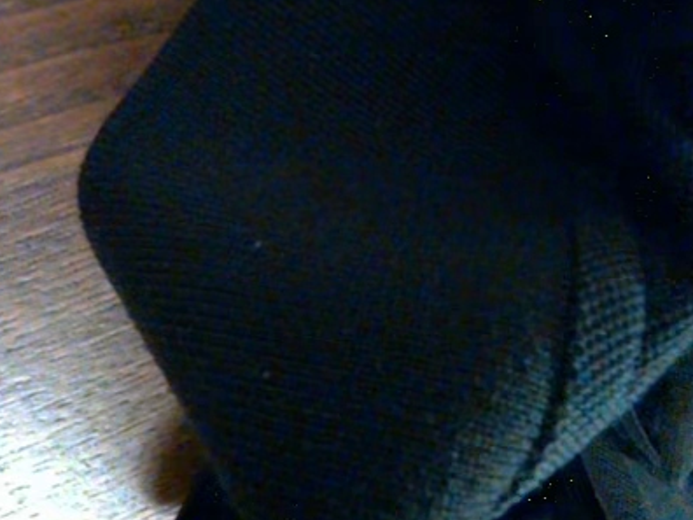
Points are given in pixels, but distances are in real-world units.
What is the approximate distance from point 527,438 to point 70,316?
0.082 meters

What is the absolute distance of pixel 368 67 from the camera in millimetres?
75

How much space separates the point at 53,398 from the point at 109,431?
13mm

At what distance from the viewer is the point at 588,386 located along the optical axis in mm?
58

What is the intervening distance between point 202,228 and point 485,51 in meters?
0.043

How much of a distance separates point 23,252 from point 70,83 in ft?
0.098

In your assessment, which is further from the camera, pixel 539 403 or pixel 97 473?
pixel 97 473

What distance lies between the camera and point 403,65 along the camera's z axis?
74 mm

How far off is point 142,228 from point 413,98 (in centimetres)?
3.8

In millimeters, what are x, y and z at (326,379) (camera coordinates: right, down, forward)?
(-2, 12, 59)

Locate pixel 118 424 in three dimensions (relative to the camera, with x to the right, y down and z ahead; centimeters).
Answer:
(-4.6, 3.3, 11.4)

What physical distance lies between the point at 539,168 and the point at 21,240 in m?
0.083

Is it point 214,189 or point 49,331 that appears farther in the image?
point 49,331

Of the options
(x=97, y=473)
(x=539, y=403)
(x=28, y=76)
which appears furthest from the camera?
(x=97, y=473)

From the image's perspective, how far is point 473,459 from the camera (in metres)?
0.055

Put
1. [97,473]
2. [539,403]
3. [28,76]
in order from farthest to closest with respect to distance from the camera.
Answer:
[97,473] → [28,76] → [539,403]

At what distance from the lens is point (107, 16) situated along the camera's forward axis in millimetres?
87

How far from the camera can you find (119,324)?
0.106m

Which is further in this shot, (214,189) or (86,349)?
(86,349)

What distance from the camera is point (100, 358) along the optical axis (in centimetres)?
10.7

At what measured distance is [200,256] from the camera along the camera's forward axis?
0.067 m

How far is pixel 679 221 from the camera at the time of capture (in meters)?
0.061

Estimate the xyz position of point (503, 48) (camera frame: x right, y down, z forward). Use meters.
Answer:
(0.020, -0.028, 0.074)
